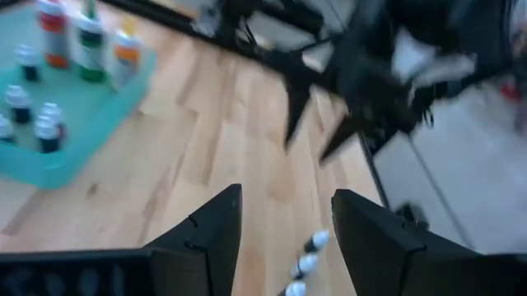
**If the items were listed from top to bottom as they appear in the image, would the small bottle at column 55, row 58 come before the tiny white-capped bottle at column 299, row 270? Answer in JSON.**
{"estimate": "yes"}

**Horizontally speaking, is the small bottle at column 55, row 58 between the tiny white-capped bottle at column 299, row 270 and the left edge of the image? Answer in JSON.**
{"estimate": "yes"}

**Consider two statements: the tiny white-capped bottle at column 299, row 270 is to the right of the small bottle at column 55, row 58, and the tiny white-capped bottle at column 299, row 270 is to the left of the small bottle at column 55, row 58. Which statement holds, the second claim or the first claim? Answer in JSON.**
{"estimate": "the first claim"}

